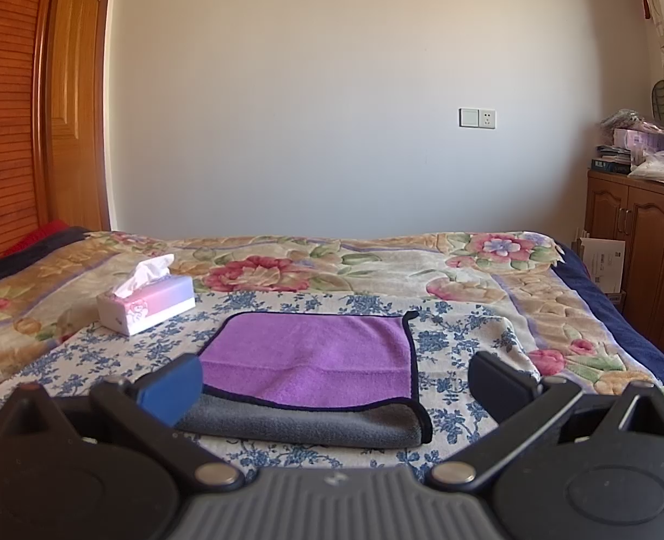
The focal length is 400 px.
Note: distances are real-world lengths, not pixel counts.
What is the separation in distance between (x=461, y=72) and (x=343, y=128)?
0.56m

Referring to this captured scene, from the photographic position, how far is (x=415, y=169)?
160.9 cm

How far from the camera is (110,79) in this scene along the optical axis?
165.6 centimetres

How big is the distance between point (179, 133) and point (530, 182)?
1.58 m

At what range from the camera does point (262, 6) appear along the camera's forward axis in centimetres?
148.1

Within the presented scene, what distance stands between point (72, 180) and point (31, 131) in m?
0.81

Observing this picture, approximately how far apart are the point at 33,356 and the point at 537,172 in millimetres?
1774

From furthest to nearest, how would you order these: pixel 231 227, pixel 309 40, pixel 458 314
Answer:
pixel 231 227, pixel 309 40, pixel 458 314

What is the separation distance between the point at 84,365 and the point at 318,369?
29.6 centimetres

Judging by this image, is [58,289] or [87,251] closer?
[58,289]

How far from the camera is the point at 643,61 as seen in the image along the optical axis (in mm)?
1261

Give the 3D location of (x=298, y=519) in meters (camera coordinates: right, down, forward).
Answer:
(-0.005, 0.034, 0.047)

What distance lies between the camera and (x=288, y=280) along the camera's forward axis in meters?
0.81

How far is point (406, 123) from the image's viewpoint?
1.56 m

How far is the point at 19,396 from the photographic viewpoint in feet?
0.22

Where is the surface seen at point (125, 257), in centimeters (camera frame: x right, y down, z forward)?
(-51.3, -2.8, 91.0)

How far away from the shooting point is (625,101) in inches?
52.95

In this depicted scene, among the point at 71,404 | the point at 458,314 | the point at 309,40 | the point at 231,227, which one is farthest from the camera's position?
the point at 231,227

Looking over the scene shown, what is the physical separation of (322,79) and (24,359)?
4.898 feet

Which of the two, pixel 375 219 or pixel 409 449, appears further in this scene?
pixel 375 219

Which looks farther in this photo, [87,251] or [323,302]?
[87,251]

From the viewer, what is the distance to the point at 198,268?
2.950ft

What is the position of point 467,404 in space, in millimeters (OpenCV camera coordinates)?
(133, 133, 365)
